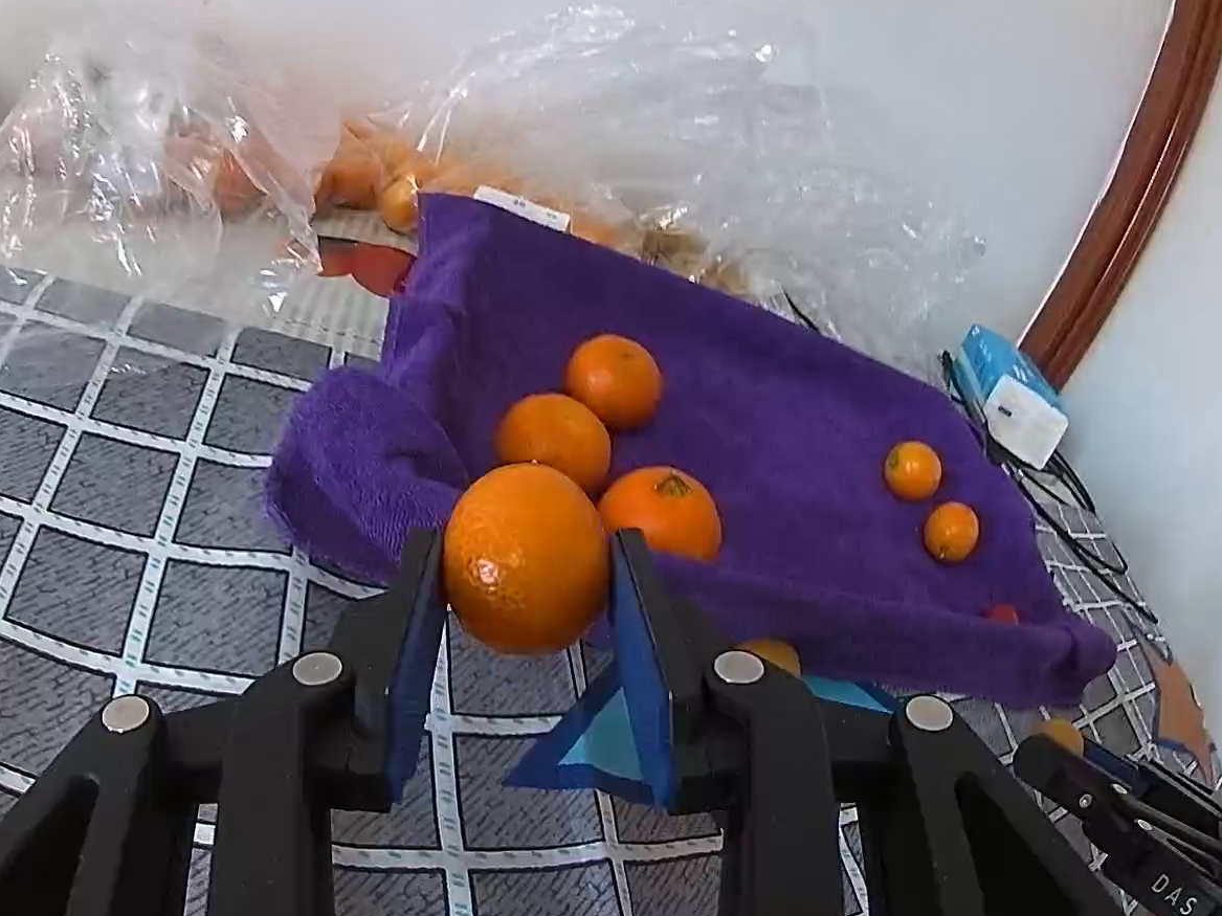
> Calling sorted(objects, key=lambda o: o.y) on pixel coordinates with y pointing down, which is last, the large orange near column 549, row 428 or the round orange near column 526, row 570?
the round orange
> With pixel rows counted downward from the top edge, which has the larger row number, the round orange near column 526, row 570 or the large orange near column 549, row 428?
the round orange
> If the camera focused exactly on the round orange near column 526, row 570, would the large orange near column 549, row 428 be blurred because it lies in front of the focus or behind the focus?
behind the focus
